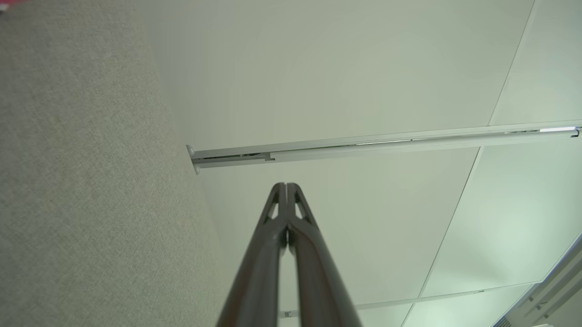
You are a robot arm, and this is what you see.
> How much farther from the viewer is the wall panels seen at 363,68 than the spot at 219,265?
about 0.157m
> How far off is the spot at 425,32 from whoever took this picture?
about 0.595m
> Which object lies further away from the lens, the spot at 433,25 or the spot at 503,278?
the spot at 503,278
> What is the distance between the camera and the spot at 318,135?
about 0.735m
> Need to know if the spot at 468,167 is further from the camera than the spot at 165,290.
yes
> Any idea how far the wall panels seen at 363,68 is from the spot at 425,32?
about 0.187m
